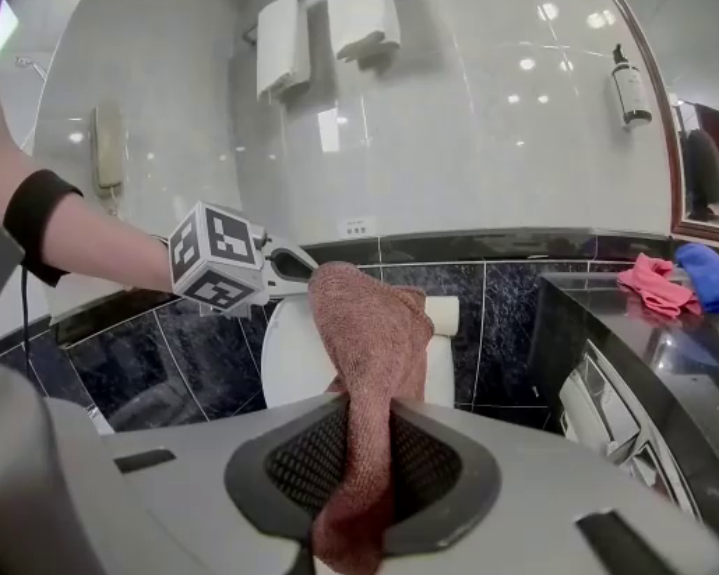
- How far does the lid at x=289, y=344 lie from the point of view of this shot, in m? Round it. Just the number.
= 0.40
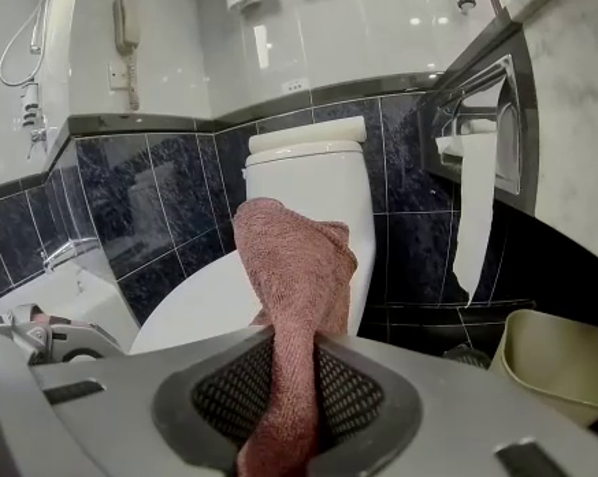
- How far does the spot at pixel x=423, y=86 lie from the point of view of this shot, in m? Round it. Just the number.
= 0.50
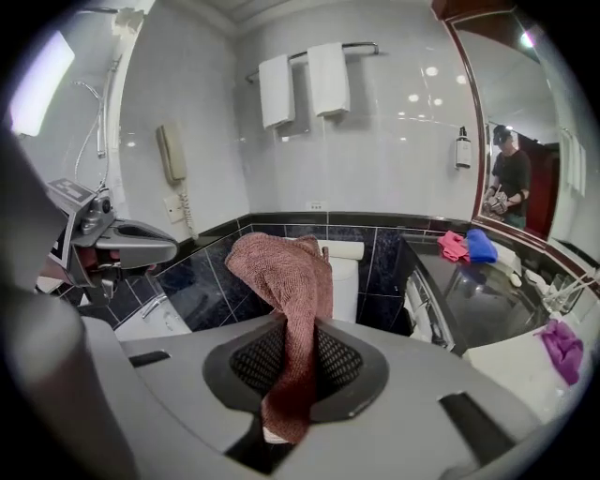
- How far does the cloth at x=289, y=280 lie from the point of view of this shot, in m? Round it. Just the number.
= 0.10
